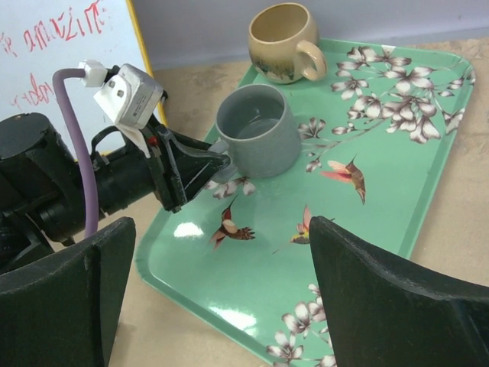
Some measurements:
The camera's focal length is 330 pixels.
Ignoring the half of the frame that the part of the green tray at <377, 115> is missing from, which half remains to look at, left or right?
right
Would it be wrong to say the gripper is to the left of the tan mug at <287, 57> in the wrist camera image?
no
